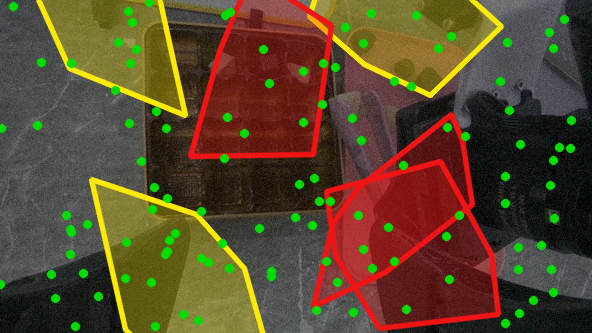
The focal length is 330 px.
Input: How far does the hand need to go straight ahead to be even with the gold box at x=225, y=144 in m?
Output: Close to 0.166 m.
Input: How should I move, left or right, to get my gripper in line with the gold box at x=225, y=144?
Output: Easy: left.
